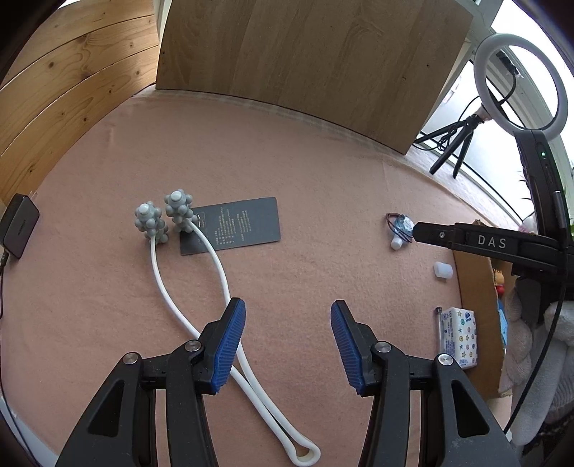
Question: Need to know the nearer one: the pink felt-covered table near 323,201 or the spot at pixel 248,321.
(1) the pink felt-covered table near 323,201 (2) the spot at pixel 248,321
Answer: 2

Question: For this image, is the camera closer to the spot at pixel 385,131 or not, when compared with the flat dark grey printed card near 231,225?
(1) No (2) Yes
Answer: 1

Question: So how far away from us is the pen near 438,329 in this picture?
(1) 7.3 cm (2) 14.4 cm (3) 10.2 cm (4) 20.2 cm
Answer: 4

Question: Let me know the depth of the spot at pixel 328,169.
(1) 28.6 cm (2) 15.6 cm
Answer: 1

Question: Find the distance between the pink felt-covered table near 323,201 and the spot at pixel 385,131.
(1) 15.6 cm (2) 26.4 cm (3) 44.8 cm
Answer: 2

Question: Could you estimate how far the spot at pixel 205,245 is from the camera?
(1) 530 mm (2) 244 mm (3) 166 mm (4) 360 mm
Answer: 3

